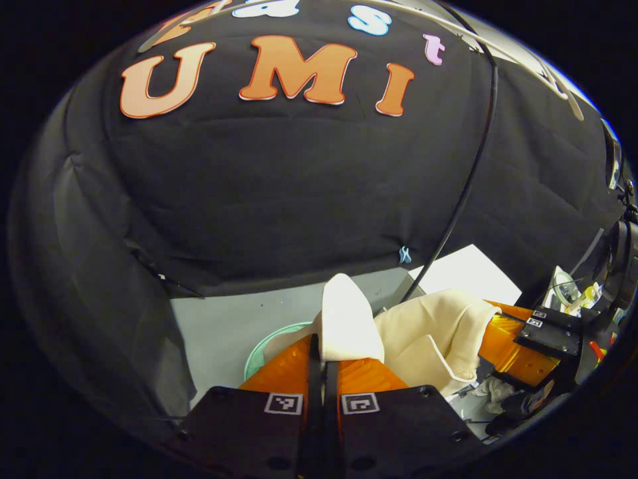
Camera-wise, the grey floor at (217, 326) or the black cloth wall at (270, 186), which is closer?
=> The black cloth wall is closer to the camera.
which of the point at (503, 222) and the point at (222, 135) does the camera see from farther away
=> It would be the point at (503, 222).
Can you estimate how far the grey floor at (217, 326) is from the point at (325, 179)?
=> About 98.9 cm, straight-line.
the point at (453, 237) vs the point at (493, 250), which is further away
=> The point at (453, 237) is the farther one.
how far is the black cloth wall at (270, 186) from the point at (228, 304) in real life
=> Close to 79.0 cm.
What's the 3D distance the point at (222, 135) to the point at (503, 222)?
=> Best guess: 140.9 cm.
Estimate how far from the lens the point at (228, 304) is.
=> It's about 107.8 cm away.
